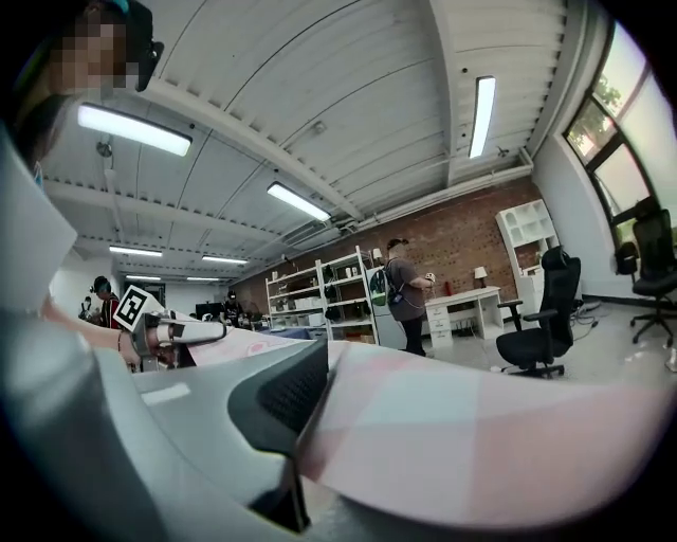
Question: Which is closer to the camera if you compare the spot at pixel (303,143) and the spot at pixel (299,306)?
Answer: The nearer one is the spot at pixel (303,143).

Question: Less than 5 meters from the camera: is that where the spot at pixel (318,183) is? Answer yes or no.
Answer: yes

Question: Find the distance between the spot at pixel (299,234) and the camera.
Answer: The depth is 3.48 meters.

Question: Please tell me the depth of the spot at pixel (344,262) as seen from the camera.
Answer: Roughly 3.19 meters from the viewpoint.

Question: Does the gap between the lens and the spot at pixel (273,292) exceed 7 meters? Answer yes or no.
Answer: no

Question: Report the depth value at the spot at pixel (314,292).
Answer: About 3.77 meters.

